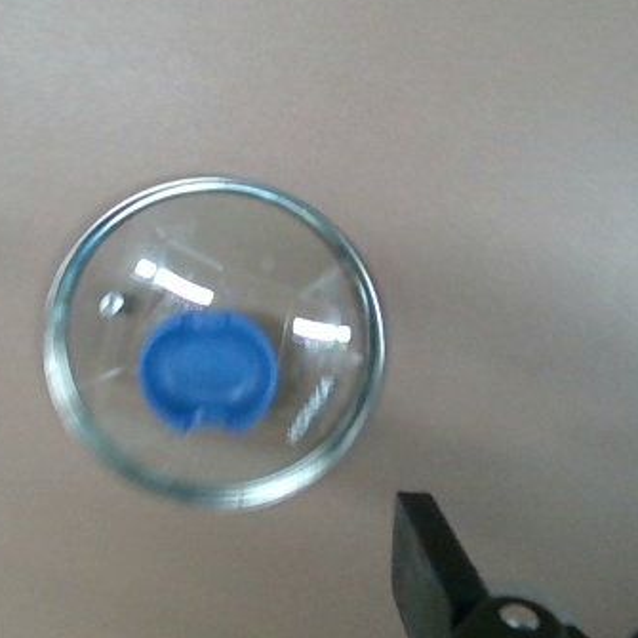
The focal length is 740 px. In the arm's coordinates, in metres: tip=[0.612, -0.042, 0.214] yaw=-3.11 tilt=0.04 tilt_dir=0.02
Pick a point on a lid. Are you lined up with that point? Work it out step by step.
Lid: pixel (214, 349)
Going straight down, the gripper lands at: (216, 363)
Gap right in the image ≈ 0.000 m
Gap up in the image ≈ 0.006 m
Image right, in the arm's axes = (cos(yaw), sin(yaw)) = (cos(-3.11), sin(-3.11)) = (-1.000, -0.032)
Image up, in the arm's axes = (-sin(yaw), cos(yaw)) = (0.032, -1.000)
Move = gap right × image right + gap up × image up = 0.000 × (-1.000, -0.032) + 0.006 × (0.032, -1.000) = (0.000, -0.006) m
Goal = tip + move = (0.612, -0.042) + (0.000, -0.006) = (0.612, -0.048) m
Distance to move = √(0.000² + (-0.006)²) = 0.006 m
Lined up (within 0.02 m)? 0.006 < 0.02, so yes
